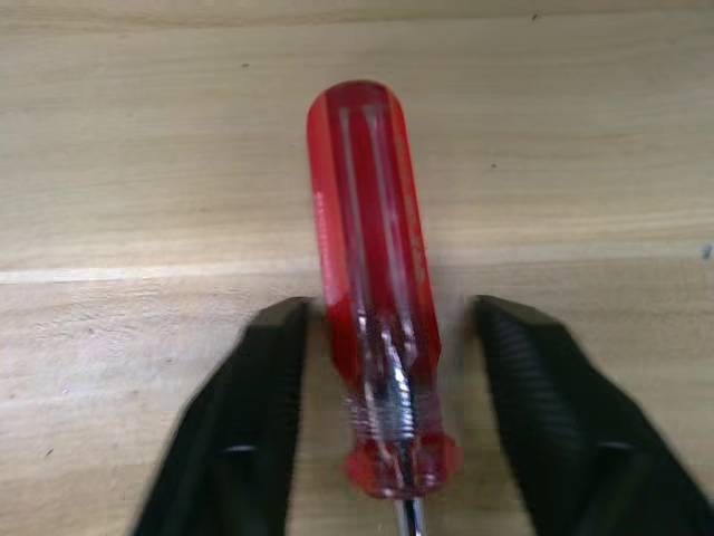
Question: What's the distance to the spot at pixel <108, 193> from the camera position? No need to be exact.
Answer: 11 centimeters.

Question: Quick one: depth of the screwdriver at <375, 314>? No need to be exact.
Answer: 9 centimeters.

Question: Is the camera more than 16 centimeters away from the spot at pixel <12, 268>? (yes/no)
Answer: No.

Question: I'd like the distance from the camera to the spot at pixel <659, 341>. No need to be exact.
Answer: 10 centimeters.

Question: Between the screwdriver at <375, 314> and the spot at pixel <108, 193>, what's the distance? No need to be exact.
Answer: 8 centimeters.

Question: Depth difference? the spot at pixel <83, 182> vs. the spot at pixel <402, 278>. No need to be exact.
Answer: 2 centimeters.

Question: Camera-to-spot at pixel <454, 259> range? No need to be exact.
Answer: 11 centimeters.

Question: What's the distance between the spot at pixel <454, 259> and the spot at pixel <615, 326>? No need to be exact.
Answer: 4 centimeters.

